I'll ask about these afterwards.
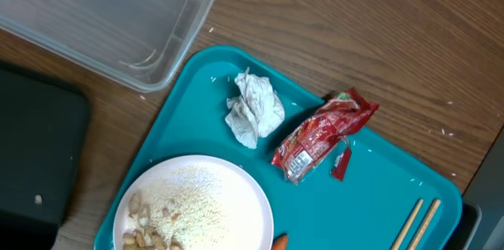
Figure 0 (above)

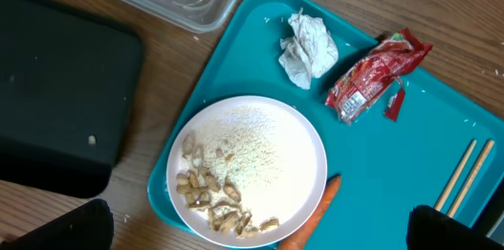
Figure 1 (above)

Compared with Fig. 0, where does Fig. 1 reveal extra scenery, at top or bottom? Bottom.
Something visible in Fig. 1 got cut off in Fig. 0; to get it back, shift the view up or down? Down.
